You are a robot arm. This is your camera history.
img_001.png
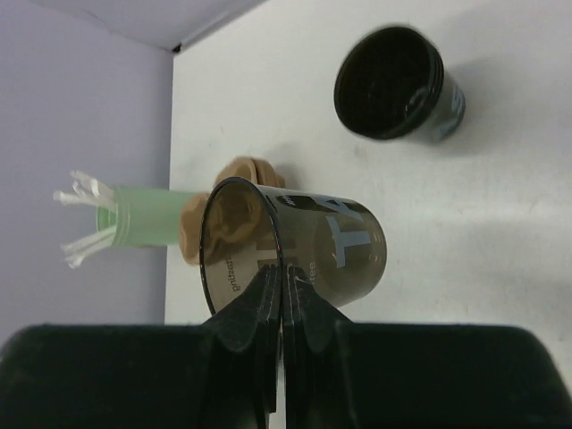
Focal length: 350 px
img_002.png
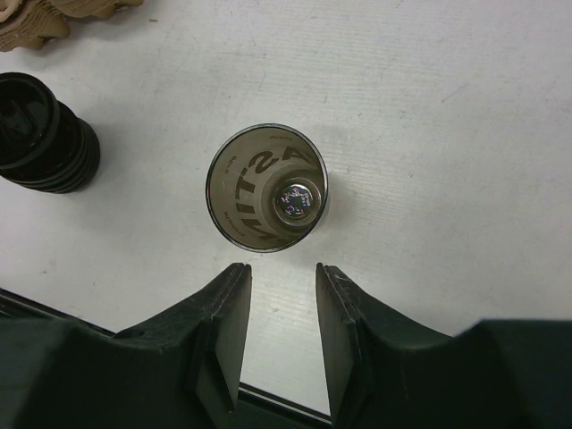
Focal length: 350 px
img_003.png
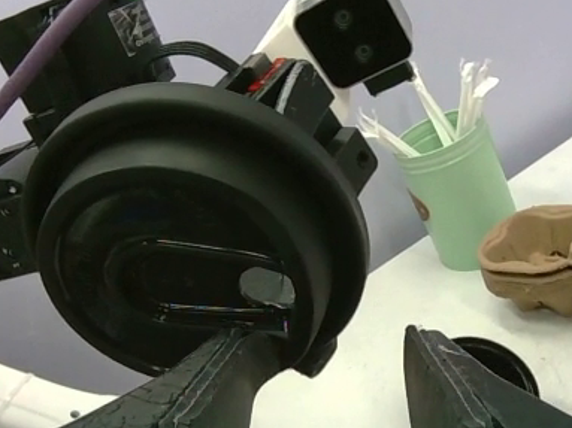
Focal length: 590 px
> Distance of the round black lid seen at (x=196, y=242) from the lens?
141 millimetres
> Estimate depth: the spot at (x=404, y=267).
738 millimetres
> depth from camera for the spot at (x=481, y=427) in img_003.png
83 millimetres
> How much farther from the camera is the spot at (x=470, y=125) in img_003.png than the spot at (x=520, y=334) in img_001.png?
580 millimetres
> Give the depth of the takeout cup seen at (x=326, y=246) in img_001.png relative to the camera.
171 millimetres
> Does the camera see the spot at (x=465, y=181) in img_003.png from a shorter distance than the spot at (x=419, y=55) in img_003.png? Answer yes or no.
yes
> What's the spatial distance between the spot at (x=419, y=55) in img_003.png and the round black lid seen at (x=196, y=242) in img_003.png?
679 millimetres
